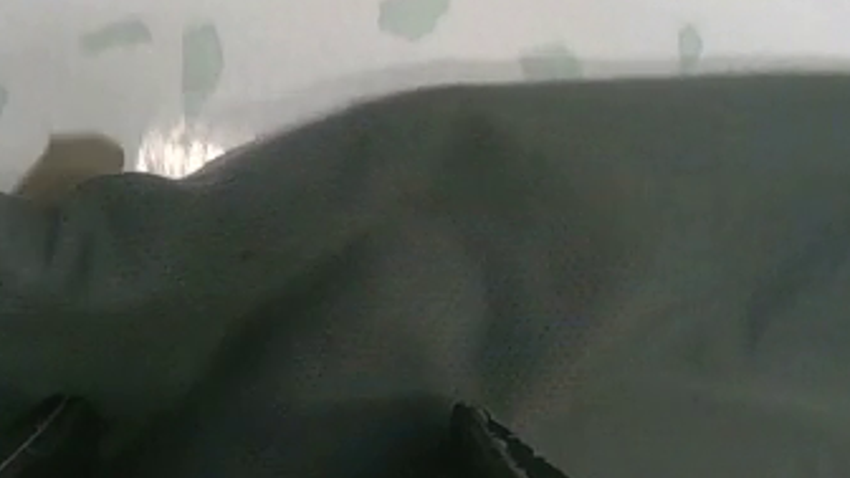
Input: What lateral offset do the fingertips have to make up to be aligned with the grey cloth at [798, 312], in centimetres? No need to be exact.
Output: 9cm right
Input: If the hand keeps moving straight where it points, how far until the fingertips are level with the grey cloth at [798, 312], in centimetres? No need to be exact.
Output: around 3cm
